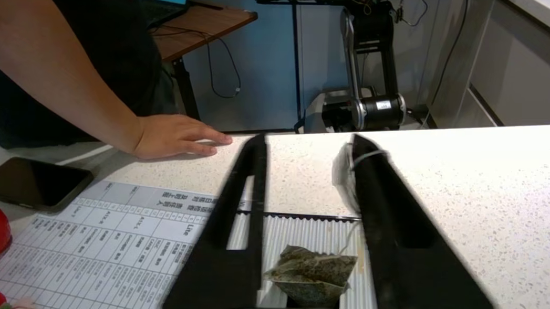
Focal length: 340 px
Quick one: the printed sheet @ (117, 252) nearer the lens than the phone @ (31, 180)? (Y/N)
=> Y
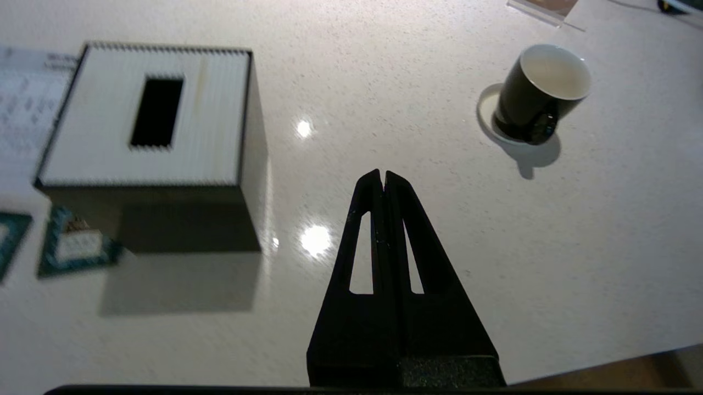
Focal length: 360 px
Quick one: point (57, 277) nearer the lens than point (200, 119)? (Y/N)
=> N
